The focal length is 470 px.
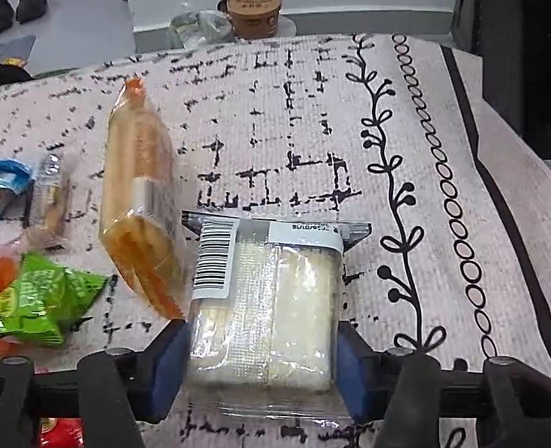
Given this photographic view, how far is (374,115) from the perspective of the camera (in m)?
0.244

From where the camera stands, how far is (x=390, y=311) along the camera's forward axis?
173 mm

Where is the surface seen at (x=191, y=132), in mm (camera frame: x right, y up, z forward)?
(-47, 52, 262)

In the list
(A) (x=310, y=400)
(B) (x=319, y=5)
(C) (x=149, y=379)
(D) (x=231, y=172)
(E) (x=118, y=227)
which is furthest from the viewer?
(B) (x=319, y=5)

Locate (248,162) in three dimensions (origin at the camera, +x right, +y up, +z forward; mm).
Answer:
(-14, 31, 241)

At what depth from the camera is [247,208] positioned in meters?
0.223

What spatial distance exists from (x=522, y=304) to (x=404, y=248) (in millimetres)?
54

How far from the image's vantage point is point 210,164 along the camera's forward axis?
243 mm

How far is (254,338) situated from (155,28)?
1.270 meters

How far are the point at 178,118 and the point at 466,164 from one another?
164 millimetres

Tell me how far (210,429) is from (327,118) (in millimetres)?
168

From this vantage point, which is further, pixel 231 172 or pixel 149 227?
pixel 231 172

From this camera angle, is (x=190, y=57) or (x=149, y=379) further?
(x=190, y=57)

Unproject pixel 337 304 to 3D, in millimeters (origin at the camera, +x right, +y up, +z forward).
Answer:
(18, -23, 135)

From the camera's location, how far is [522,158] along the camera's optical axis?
188 millimetres

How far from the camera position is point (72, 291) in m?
0.187

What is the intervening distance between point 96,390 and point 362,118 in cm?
20.4

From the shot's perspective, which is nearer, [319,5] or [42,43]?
[319,5]

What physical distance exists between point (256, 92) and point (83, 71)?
0.481ft

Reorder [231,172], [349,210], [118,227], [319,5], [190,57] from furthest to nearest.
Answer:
[319,5], [190,57], [231,172], [349,210], [118,227]

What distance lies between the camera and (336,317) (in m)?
0.132

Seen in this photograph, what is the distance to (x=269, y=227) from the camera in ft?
0.483

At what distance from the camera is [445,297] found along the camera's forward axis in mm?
167
